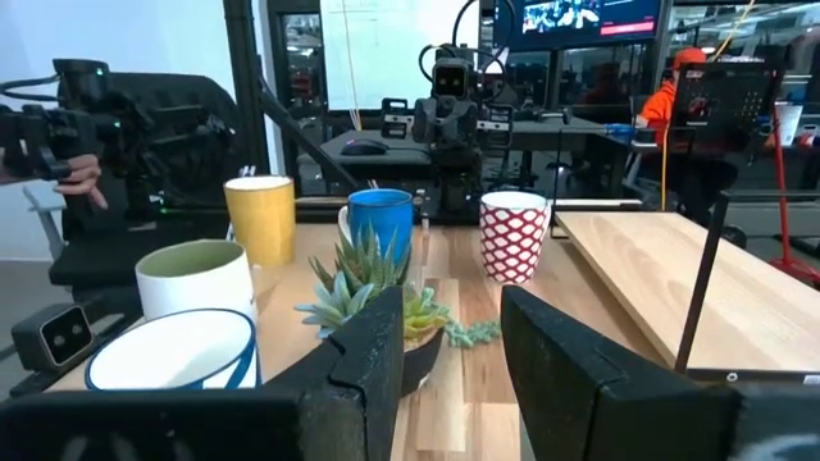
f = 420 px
how far till the fingertips are even with the red mug near (514, 218)
Answer:
374 mm
Would the gripper still be short of the plant near (337, 306) after advancing 270 mm in the direction it points?
Answer:
no
Give the two-axis move, ignoring depth, that centers the gripper on the plant near (337, 306).
Answer:
left by 71 mm, then down by 108 mm
Left or right of the gripper: the red mug near (514, 218)?
Answer:
right
